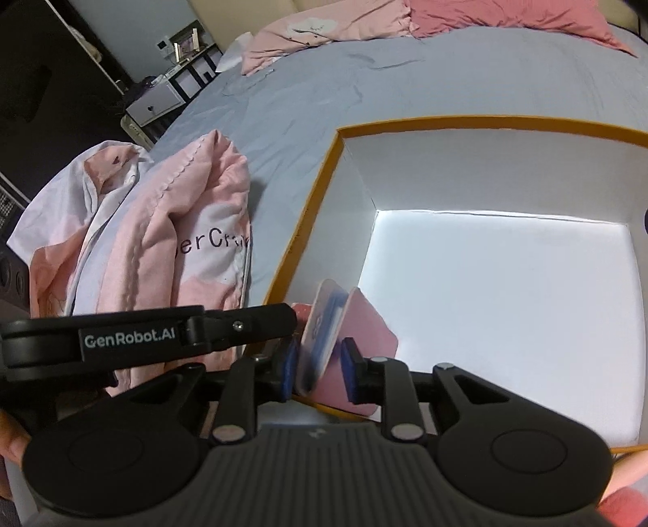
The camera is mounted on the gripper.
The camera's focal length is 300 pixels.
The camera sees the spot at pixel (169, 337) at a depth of 0.10 meters.
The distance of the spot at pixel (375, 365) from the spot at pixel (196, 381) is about 0.06 meters.
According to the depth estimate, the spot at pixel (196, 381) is 0.08 meters from the camera.
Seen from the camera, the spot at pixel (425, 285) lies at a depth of 0.26 meters.
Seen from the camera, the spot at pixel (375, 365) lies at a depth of 0.10 meters.
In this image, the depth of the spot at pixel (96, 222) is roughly 0.29 meters.
